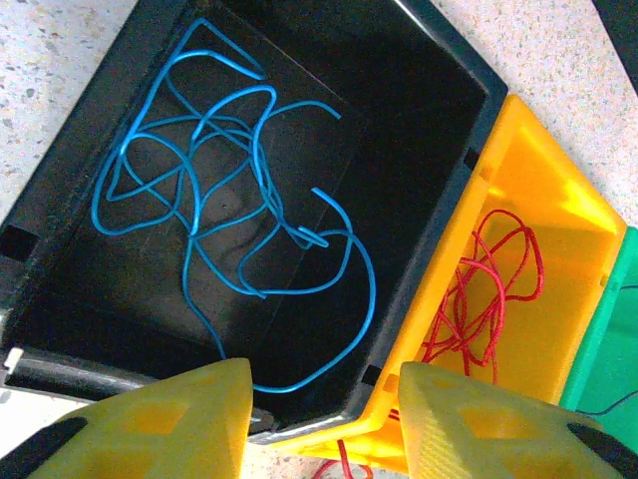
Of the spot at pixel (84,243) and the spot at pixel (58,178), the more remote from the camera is the spot at pixel (84,243).
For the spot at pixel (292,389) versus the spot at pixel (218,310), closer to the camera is the spot at pixel (292,389).
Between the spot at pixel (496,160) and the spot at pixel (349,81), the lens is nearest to the spot at pixel (496,160).
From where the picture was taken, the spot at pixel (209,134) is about 17.3 centimetres away.
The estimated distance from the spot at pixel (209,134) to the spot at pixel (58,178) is 9.1 centimetres.
